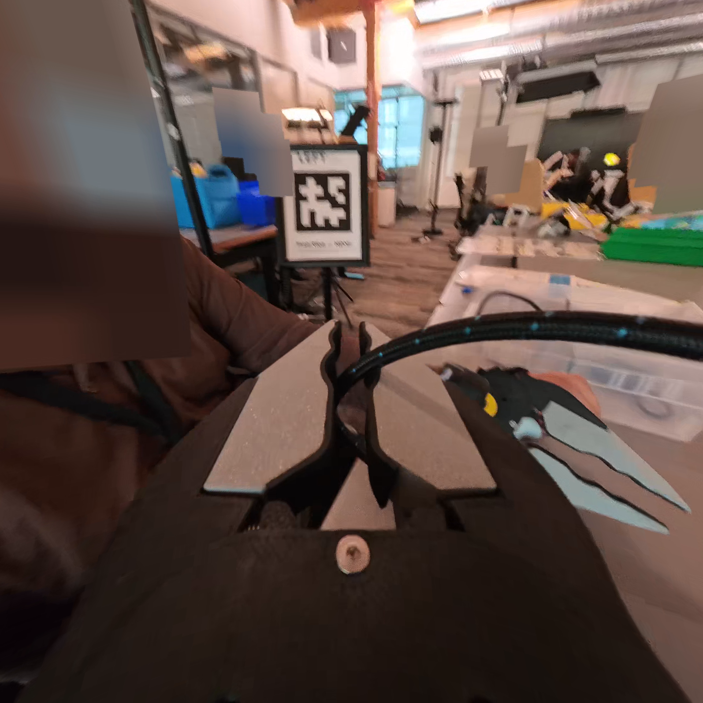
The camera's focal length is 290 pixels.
Compute the depth of the point at (453, 287) in camera coordinates. In m, please.
approx. 0.80m
Looking at this photo, what's the depth of the point at (383, 38) (m)?
approx. 4.70m
Depth estimate for the point at (300, 3), please. In m, please.
approx. 4.20m
Depth of the point at (342, 18) from the viewer (m)?
approx. 4.16m
Straight-line distance, the point at (300, 3) to the point at (550, 18) (m)?
approx. 3.65m
distance from camera to the point at (550, 18) (m)?
approx. 4.33m
What's the camera's distance to the point at (67, 509) (m)?
approx. 0.22m
What's the depth to the point at (523, 22) (m)?
approx. 4.43m
